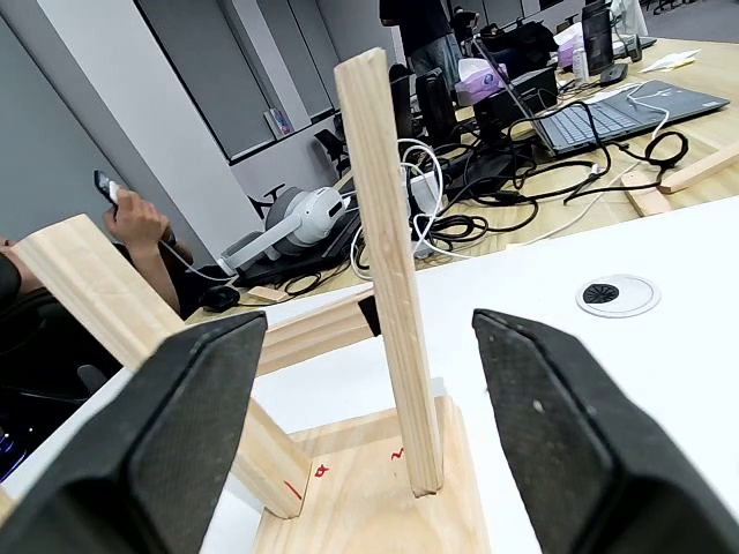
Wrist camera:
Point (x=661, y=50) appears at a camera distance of 101 cm.
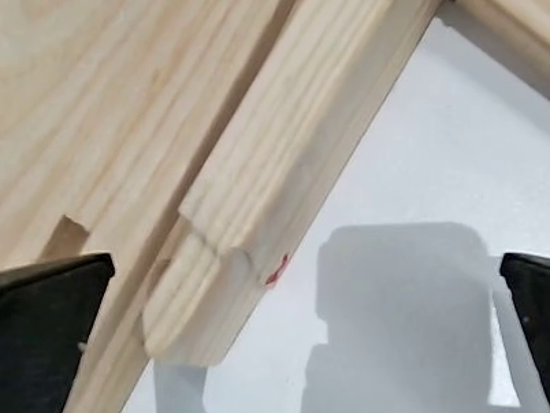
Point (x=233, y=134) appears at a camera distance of 11 cm.
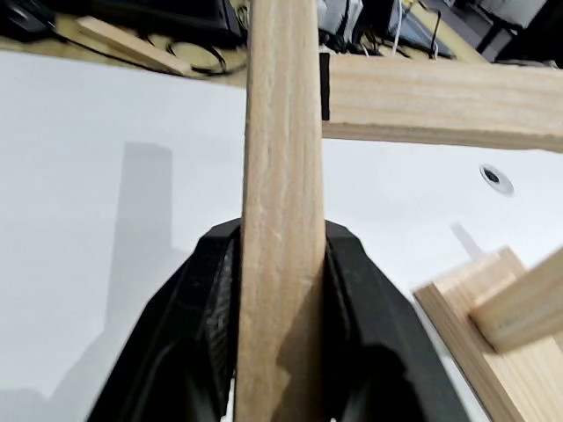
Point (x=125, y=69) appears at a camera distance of 32 cm.
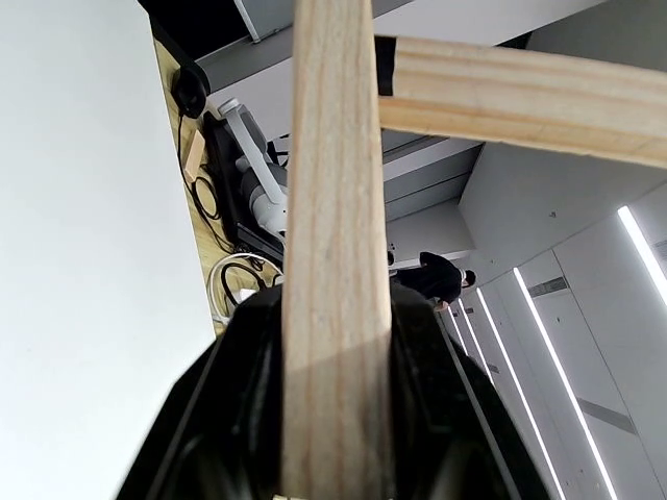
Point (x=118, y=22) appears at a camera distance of 42 cm.
